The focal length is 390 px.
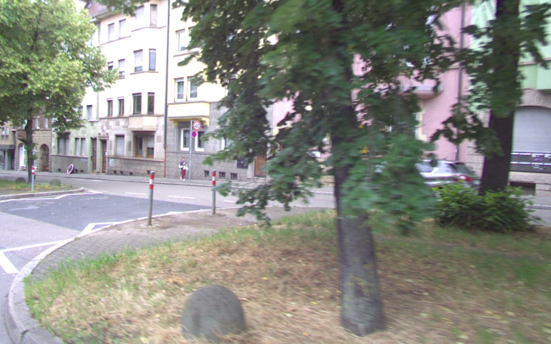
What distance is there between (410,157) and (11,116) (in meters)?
23.1

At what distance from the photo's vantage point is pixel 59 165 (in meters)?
37.3

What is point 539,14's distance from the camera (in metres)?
3.53

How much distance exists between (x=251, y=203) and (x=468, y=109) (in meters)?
9.64

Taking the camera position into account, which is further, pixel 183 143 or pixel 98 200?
pixel 183 143

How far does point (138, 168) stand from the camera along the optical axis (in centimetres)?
2943

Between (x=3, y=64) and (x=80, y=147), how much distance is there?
70.3 feet

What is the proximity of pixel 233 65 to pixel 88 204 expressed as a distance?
10.2 metres

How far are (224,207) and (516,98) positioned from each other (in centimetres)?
872

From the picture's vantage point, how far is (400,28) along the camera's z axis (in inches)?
107

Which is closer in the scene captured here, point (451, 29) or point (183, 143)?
point (451, 29)

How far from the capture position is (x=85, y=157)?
34.1 metres

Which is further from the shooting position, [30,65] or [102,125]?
[102,125]

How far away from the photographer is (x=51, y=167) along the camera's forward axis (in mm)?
38229

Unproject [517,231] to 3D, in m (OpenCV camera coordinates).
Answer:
(3.75, 0.89, 6.59)

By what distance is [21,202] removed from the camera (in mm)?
12789

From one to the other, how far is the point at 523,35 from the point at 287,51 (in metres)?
2.23

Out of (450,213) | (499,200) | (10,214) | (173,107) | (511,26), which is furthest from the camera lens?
(173,107)

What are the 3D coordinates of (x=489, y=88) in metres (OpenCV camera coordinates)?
(1.98, -0.77, 3.82)

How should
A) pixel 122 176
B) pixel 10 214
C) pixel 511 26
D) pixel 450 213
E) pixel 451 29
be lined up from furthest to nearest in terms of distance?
pixel 122 176 > pixel 10 214 > pixel 450 213 > pixel 511 26 > pixel 451 29

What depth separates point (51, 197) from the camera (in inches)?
546

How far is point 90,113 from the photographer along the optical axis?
1338 inches

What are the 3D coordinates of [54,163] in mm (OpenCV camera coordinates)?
(-22874, -793, 37857)
